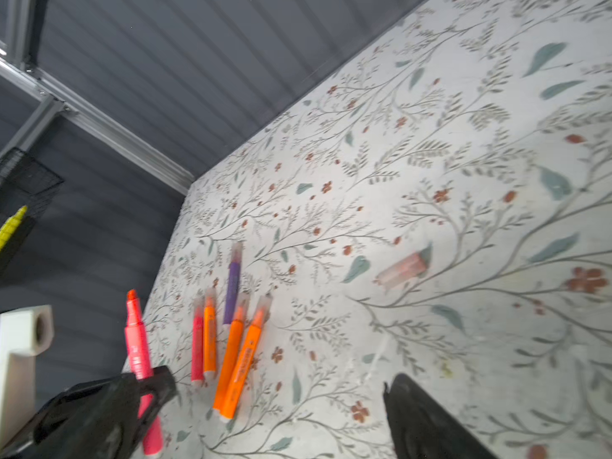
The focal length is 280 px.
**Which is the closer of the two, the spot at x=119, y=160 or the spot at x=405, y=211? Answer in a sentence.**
Comparing the spot at x=119, y=160 with the spot at x=405, y=211, the nearer to the camera is the spot at x=405, y=211.

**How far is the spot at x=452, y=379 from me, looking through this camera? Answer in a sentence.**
Looking through the camera, the spot at x=452, y=379 is about 20 cm away.

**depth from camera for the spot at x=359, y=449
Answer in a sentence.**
Along the camera's viewing axis, the spot at x=359, y=449 is 21 cm out.

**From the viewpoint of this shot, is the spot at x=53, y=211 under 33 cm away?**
No

